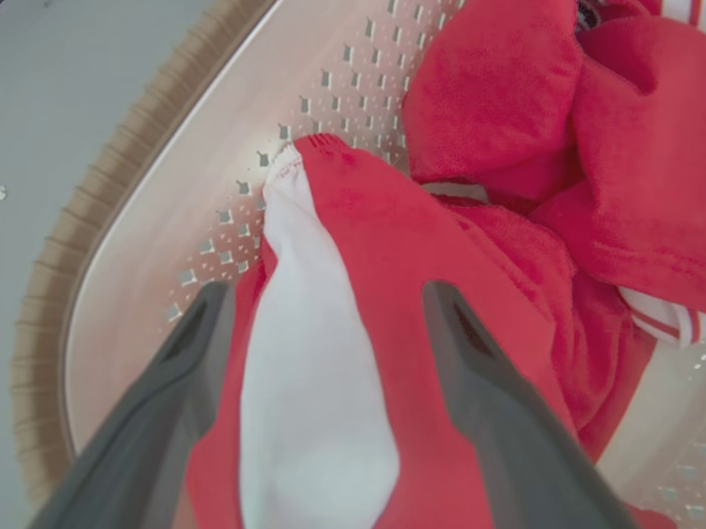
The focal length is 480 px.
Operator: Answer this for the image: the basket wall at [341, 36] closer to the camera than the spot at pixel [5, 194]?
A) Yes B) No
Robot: A
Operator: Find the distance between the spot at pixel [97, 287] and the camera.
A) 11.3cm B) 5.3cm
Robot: A
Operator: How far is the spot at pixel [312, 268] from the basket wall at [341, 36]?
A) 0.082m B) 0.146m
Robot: A
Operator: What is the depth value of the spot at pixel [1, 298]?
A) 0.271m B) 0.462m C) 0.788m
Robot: A
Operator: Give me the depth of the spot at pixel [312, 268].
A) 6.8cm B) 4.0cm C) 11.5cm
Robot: C
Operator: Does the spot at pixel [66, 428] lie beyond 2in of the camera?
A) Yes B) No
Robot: A
